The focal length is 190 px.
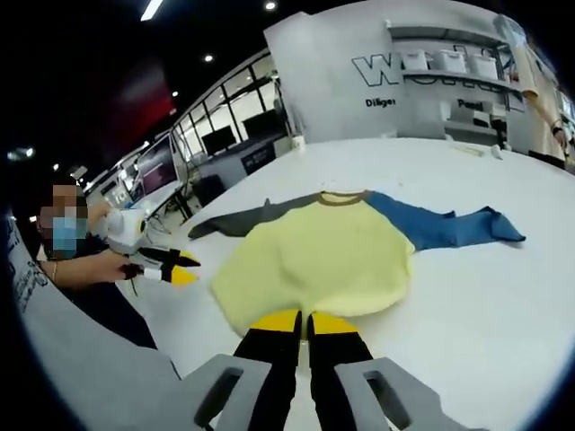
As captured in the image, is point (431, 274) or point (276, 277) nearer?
point (431, 274)

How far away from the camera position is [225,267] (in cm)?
36.7

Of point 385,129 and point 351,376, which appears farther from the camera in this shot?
point 385,129

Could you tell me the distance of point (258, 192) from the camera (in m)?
0.69

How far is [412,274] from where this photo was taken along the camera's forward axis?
0.23 metres

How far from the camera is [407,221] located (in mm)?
324

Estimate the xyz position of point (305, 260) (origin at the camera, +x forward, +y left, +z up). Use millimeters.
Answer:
(308, -13, -59)

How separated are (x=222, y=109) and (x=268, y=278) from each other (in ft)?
16.76

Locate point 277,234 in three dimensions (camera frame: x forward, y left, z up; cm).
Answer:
(39.5, 4.2, -2.1)

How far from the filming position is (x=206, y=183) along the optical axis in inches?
102.02

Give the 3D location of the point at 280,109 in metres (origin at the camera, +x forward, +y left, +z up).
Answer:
(2.373, 0.236, 1.650)

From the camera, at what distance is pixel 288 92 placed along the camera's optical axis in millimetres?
2316

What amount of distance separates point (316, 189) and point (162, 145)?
2.439 ft

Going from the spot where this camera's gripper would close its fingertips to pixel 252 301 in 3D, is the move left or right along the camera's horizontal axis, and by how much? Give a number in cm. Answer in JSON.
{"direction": "left", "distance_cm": 8.2}

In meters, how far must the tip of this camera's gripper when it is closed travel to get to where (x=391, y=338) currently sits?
0.13

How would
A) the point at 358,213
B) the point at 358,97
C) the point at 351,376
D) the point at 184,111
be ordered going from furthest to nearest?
the point at 184,111
the point at 358,97
the point at 358,213
the point at 351,376

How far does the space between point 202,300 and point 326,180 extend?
0.49 metres

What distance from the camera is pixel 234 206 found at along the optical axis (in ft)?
2.11

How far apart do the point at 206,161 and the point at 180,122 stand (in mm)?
3967

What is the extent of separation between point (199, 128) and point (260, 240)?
5.91m

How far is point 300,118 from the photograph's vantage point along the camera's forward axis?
8.276 feet

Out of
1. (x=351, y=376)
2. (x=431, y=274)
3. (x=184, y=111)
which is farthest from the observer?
(x=184, y=111)

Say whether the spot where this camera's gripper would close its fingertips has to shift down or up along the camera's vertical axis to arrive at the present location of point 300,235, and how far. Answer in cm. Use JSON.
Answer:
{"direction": "up", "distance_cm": 3.4}

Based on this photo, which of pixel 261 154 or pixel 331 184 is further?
pixel 261 154

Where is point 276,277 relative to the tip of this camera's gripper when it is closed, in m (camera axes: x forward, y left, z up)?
(0.173, 0.045, -0.030)

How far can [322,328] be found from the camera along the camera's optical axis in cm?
8.7

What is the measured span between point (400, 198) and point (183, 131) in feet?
22.34
